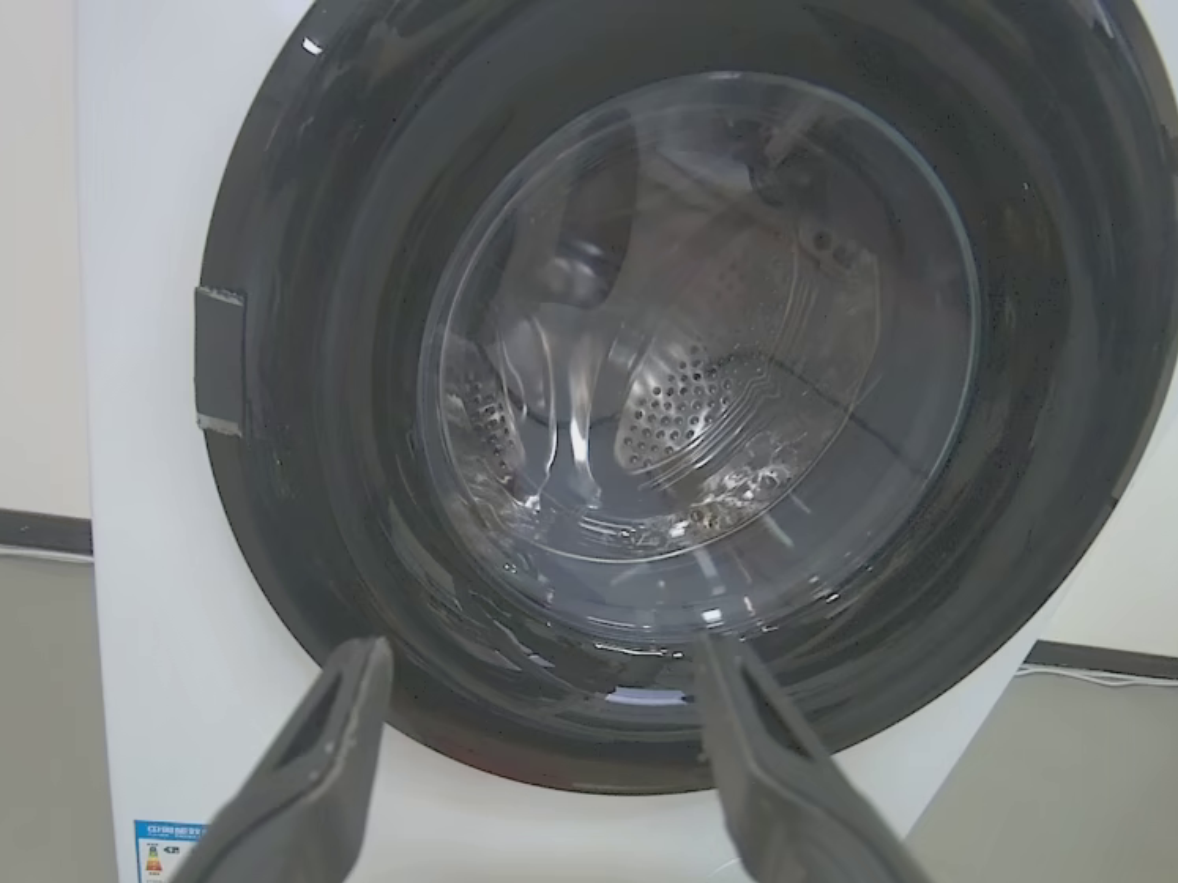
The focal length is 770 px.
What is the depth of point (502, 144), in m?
0.325
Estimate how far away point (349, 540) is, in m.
0.397
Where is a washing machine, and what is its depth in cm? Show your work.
Position in the image: (656, 320)
Endpoints: (93, 465), (1148, 465)
Span in the image = 1148 − 93 = 1055 px
Physical span ≈ 54.8 cm
Distance = focal length × physical span / span in the image = 770 × 54.8 / 1055 = 40.0 cm
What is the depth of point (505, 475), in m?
0.428
